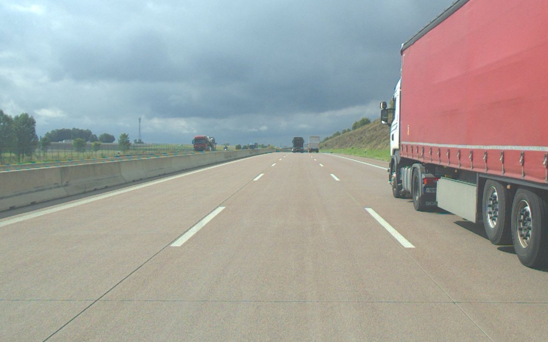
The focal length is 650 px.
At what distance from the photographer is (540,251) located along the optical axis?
26.7 feet

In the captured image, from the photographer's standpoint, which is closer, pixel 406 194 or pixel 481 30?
pixel 481 30

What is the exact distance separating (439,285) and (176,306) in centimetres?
284

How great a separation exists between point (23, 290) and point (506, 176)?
624cm

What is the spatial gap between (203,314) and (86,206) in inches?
421

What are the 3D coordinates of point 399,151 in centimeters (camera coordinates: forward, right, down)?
(1836, 356, -53)

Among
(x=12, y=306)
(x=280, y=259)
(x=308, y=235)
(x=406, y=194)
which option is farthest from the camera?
(x=406, y=194)

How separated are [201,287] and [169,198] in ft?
37.8

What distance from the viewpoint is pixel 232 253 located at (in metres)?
9.26

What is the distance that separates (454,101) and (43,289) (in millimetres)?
7712

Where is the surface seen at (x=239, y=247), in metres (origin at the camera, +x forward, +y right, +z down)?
(9.61, -0.50, 1.06)

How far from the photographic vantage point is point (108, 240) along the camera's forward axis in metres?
10.5

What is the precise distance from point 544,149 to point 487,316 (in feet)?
8.52

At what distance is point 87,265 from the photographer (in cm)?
839

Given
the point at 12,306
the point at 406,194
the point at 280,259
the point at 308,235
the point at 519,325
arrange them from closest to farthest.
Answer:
the point at 519,325
the point at 12,306
the point at 280,259
the point at 308,235
the point at 406,194

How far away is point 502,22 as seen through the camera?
910 centimetres

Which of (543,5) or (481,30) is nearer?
(543,5)

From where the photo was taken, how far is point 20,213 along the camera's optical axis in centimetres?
1441

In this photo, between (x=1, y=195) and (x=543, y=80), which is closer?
(x=543, y=80)

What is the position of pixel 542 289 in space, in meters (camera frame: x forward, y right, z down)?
(6.93, 2.88, 1.22)

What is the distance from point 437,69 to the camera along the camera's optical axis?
13.1 meters

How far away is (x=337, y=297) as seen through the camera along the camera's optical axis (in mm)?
6528

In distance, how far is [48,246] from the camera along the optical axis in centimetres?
990
